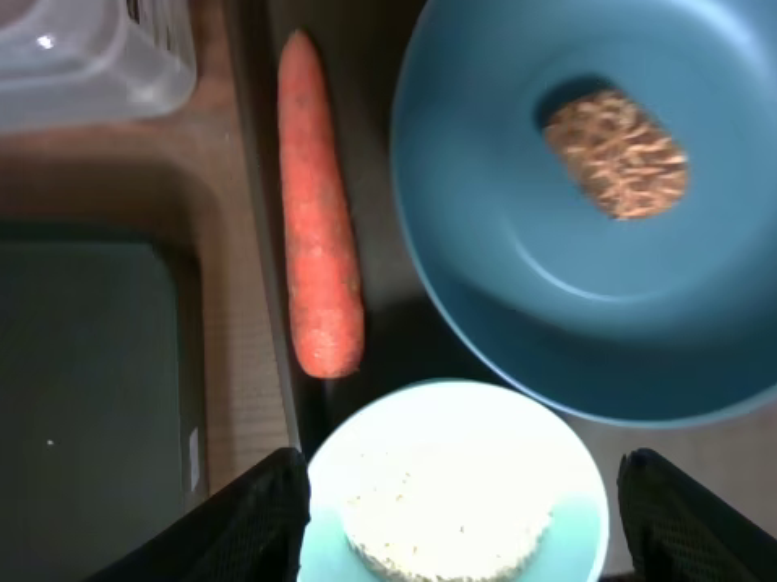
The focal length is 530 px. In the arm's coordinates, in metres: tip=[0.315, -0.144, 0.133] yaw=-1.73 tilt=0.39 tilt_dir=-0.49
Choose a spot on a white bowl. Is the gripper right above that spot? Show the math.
White bowl: pixel (451, 414)
Going straight down, the gripper lands at: (422, 339)
Gap right in the image ~ 0.010 m
Gap up in the image ~ -0.024 m
Image right, in the arm's axes = (cos(yaw), sin(yaw)) = (cos(-1.73), sin(-1.73)) = (-0.159, -0.987)
Image up, in the arm's axes = (-sin(yaw), cos(yaw)) = (0.987, -0.159)
Move = gap right * image right + gap up * image up = 0.010 * (-0.159, -0.987) + (-0.024) * (0.987, -0.159) = (-0.025, -0.006) m
Goal = tip + move = (0.315, -0.144) + (-0.025, -0.006) = (0.290, -0.150) m
Length of the move = sqrt((-0.025)**2 + (-0.006)**2) = 0.026 m
Lined up (within 0.02 m)? 0.026 >= 0.02, so no
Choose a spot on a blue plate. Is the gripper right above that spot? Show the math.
Blue plate: pixel (656, 320)
Going straight down, the gripper lands at: (422, 339)
Gap right in the image ~ 0.107 m
Gap up in the image ~ 0.009 m
Image right, in the arm's axes = (cos(yaw), sin(yaw)) = (cos(-1.73), sin(-1.73)) = (-0.159, -0.987)
Image up, in the arm's axes = (-sin(yaw), cos(yaw)) = (0.987, -0.159)
Move = gap right * image right + gap up * image up = 0.107 * (-0.159, -0.987) + 0.009 * (0.987, -0.159) = (-0.008, -0.107) m
Goal = tip + move = (0.315, -0.144) + (-0.008, -0.107) = (0.307, -0.251) m
Length of the move = sqrt((-0.008)**2 + (-0.107)**2) = 0.107 m
Lined up (within 0.02 m)? 0.107 >= 0.02, so no
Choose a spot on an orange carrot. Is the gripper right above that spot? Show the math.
Orange carrot: pixel (318, 226)
Going straight down, the gripper lands at: (422, 339)
Gap right in the image ~ -0.040 m
Gap up in the image ~ 0.049 m
Image right, in the arm's axes = (cos(yaw), sin(yaw)) = (cos(-1.73), sin(-1.73)) = (-0.159, -0.987)
Image up, in the arm's axes = (-sin(yaw), cos(yaw)) = (0.987, -0.159)
Move = gap right * image right + gap up * image up = -0.040 * (-0.159, -0.987) + 0.049 * (0.987, -0.159) = (0.055, 0.032) m
Goal = tip + move = (0.315, -0.144) + (0.055, 0.032) = (0.370, -0.112) m
Length of the move = sqrt(0.055**2 + 0.032**2) = 0.064 m
Lined up (within 0.02 m)? 0.064 >= 0.02, so no
